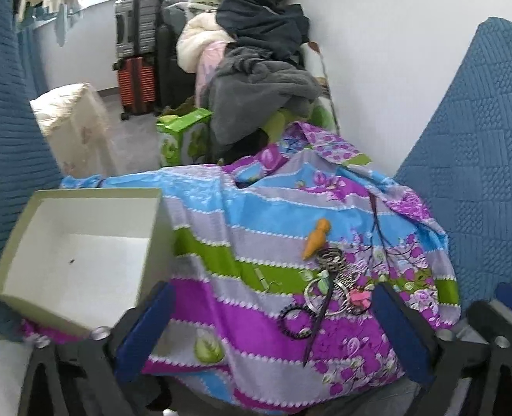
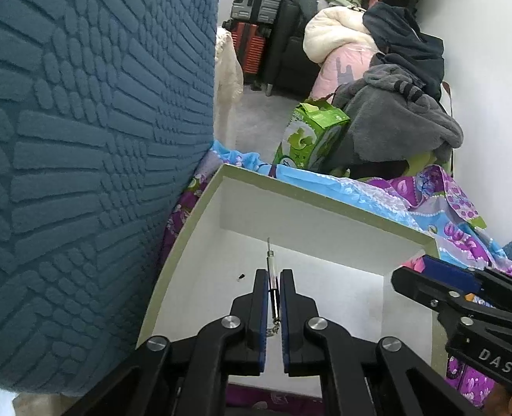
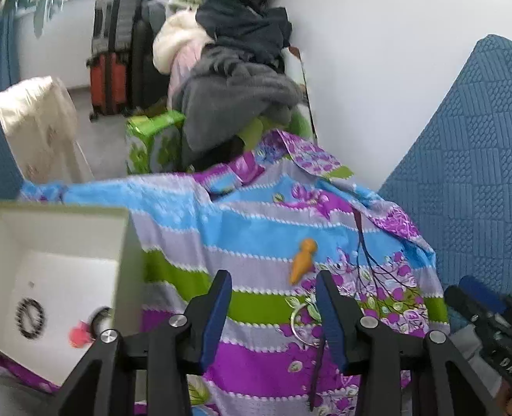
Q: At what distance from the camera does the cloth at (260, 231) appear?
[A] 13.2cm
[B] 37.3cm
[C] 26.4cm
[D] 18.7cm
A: B
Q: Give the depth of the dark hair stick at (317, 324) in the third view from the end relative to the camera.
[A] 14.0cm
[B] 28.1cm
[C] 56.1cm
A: B
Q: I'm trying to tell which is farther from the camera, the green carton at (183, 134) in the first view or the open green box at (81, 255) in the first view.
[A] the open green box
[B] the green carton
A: B
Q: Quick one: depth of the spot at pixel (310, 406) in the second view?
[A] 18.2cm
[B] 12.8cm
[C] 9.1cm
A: A
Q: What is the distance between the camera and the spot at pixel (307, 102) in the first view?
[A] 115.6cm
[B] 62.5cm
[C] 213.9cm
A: B
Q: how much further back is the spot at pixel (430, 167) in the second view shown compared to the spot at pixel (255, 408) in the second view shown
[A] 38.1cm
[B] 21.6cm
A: A
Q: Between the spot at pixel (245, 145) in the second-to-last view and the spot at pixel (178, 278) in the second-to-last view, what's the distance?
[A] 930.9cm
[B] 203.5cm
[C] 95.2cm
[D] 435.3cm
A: C
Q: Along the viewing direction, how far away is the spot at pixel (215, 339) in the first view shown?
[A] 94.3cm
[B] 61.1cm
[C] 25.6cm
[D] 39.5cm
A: C
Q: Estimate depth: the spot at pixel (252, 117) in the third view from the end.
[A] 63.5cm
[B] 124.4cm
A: A
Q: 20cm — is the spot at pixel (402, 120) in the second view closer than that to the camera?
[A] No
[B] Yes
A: A
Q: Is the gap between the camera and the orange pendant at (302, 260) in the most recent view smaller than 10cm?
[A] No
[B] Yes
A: A
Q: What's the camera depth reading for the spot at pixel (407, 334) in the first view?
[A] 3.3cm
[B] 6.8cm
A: B
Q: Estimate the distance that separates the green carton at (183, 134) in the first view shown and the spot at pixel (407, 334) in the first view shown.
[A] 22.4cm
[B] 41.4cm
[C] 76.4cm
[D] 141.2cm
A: C
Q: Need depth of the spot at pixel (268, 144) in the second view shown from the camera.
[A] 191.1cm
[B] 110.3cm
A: B
